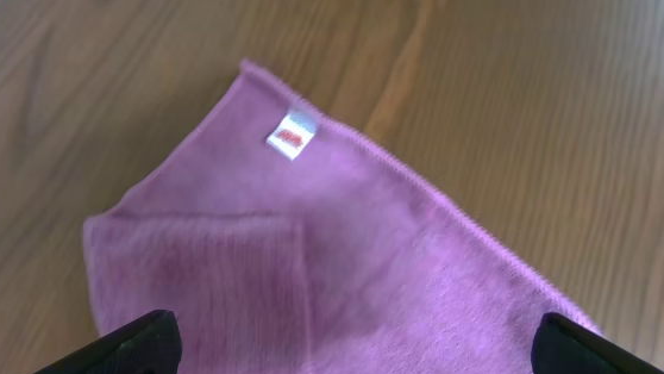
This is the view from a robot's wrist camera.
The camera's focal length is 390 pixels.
Measured in 3D, the distance from the spot at (110, 131) to the spot at (238, 198) is 4.3 in.
Measured in 3D, the distance from the spot at (483, 8) to the spot at (124, 72) is 10.2 in.
Measured in 3D, the distance from the spot at (330, 126) to the spot at (344, 33) is 2.9 in.
Seen from the camera, the spot at (124, 72) lies at a depth of 11.3 in.
Comparing the spot at (240, 291) with the spot at (483, 8), the nearer to the camera is the spot at (240, 291).
The distance from the camera to the spot at (238, 198) comes out to 9.5 in.
Relative to the camera, the spot at (344, 33) sits at a depth of 10.7 in.
